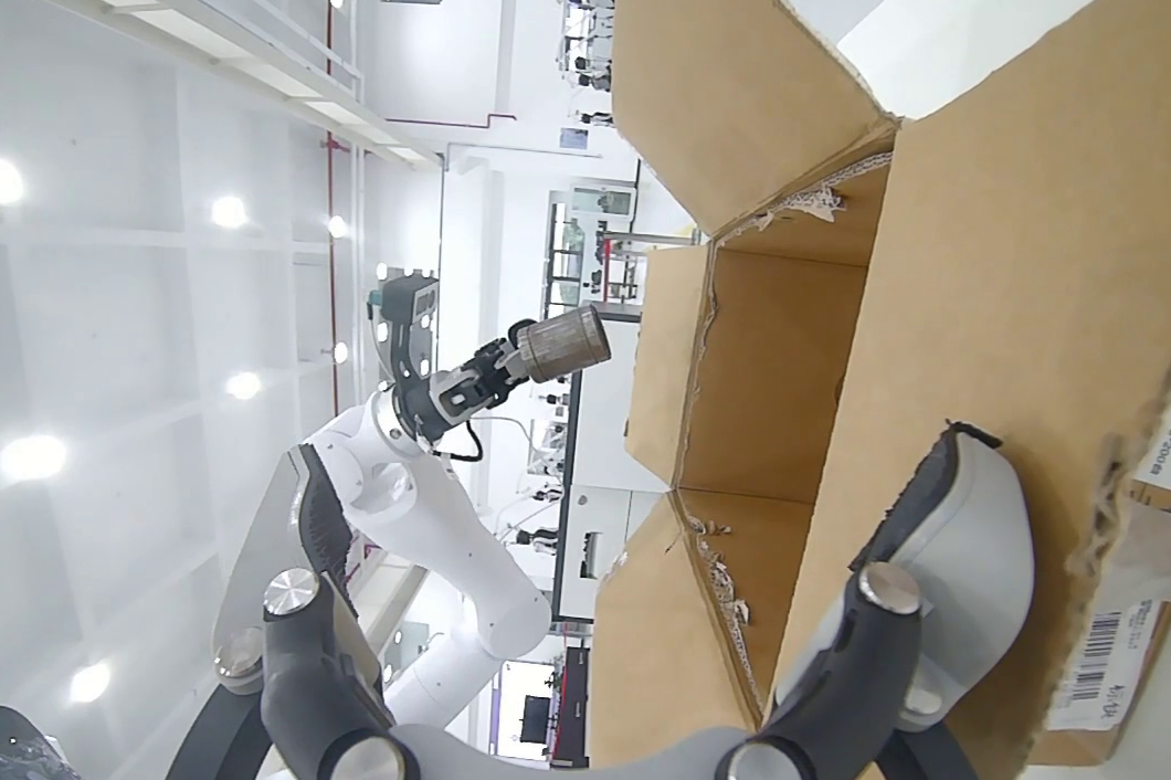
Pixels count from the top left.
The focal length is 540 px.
Question: To put the box at <1002, 263> dead centre, is aiming the camera a bit more to the left the correct fix?
Answer: no

Question: Which half of the picture (left or right) would you mask so that the part of the box at <1002, 263> stays visible?
Answer: left

